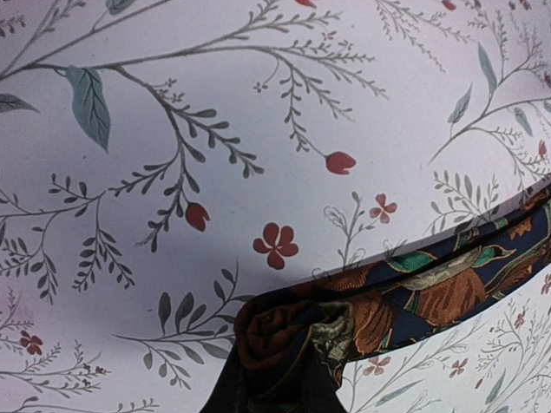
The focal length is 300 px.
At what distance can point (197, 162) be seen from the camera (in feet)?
0.337

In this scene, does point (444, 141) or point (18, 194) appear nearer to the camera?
point (18, 194)

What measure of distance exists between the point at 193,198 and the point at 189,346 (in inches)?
2.40

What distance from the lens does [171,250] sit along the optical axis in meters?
0.104

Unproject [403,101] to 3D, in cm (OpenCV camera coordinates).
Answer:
(5.4, -4.4, 11.2)

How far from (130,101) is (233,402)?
0.103 m

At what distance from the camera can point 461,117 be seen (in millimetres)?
118

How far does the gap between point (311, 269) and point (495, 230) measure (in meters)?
0.095

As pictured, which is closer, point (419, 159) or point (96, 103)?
point (96, 103)

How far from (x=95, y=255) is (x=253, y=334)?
68mm

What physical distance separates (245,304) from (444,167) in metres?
0.103

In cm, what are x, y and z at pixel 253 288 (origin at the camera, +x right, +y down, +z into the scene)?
(-0.8, 3.1, 11.1)

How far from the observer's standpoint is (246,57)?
10.1cm

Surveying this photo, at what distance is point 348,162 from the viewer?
111mm

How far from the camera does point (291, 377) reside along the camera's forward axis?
0.070 metres

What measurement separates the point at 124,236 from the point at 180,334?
0.045m

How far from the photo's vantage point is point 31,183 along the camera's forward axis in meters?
0.093

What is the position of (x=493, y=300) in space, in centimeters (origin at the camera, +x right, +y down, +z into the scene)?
(11.5, 5.0, 12.2)

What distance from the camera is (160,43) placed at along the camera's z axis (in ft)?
0.314

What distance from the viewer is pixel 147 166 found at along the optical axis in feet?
0.328
